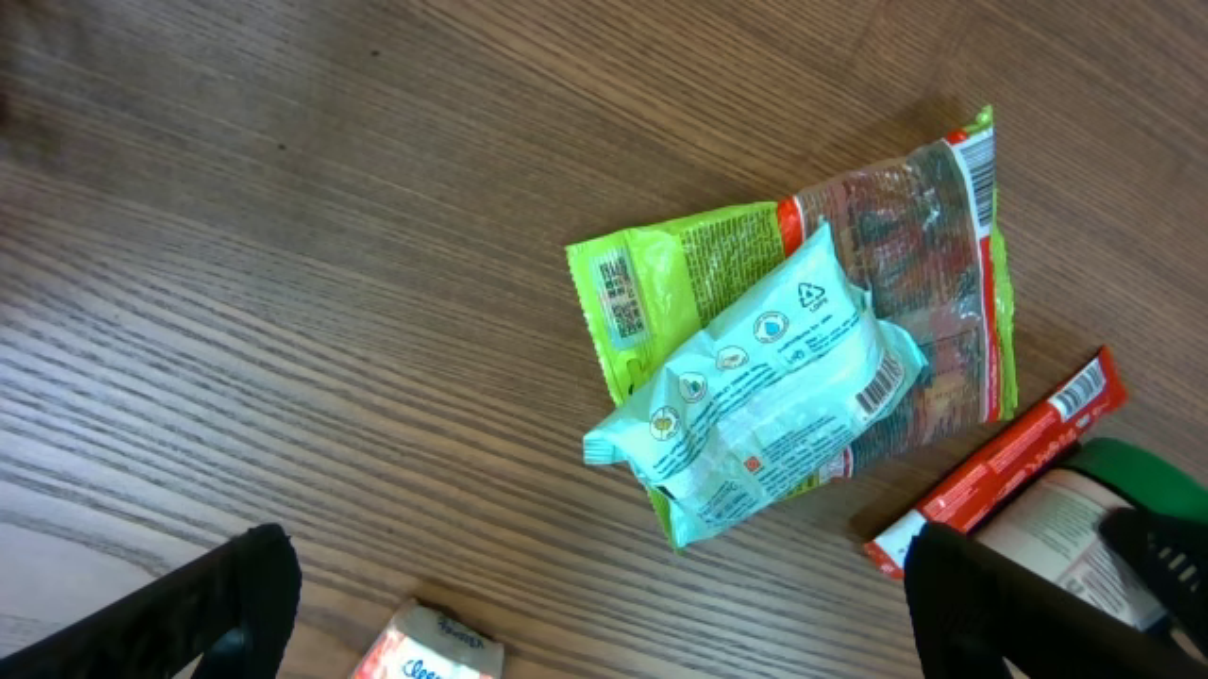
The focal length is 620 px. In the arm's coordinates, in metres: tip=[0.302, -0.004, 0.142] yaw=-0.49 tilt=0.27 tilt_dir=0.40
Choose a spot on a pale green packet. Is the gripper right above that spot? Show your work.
Pale green packet: at (782, 380)
Going straight down, the gripper lands at: (537, 329)
Error right in the image ≈ 0.087 m
Error up in the image ≈ -0.012 m
Image right, in the arm's axes = (cos(yaw), sin(yaw)) = (cos(-0.49), sin(-0.49)) = (0.882, -0.471)
Image up, in the arm's axes = (-sin(yaw), cos(yaw)) = (0.471, 0.882)
Move = error right × image right + error up × image up = 0.087 × (0.882, -0.471) + (-0.012) × (0.471, 0.882) = (0.071, -0.052) m
Goal = tip + move = (0.302, -0.004) + (0.071, -0.052) = (0.373, -0.056) m
Length of the move = √(0.071² + (-0.052)²) = 0.088 m
Lined up (within 0.02 m)? 0.088 ≥ 0.02, so no
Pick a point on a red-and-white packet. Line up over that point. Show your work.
Red-and-white packet: at (1001, 468)
Going straight down, the gripper lands at: (537, 329)
Error right in the image ≈ 0.220 m
Error up in the image ≈ -0.072 m
Image right, in the arm's axes = (cos(yaw), sin(yaw)) = (cos(-0.49), sin(-0.49)) = (0.882, -0.471)
Image up, in the arm's axes = (-sin(yaw), cos(yaw)) = (0.471, 0.882)
Move = error right × image right + error up × image up = 0.220 × (0.882, -0.471) + (-0.072) × (0.471, 0.882) = (0.160, -0.167) m
Goal = tip + move = (0.302, -0.004) + (0.160, -0.167) = (0.462, -0.171) m
Length of the move = √(0.160² + (-0.167)²) = 0.231 m
Lined up already (within 0.02 m)? 0.231 ≥ 0.02, so no
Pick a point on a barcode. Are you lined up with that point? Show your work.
Barcode: at (1088, 383)
Going straight down, the gripper lands at: (537, 329)
Error right in the image ≈ 0.265 m
Error up in the image ≈ -0.033 m
Image right, in the arm's axes = (cos(yaw), sin(yaw)) = (cos(-0.49), sin(-0.49)) = (0.882, -0.471)
Image up, in the arm's axes = (-sin(yaw), cos(yaw)) = (0.471, 0.882)
Move = error right × image right + error up × image up = 0.265 × (0.882, -0.471) + (-0.033) × (0.471, 0.882) = (0.218, -0.154) m
Goal = tip + move = (0.302, -0.004) + (0.218, -0.154) = (0.520, -0.158) m
Length of the move = √(0.218² + (-0.154)²) = 0.267 m
Lined up (within 0.02 m)? 0.267 ≥ 0.02, so no
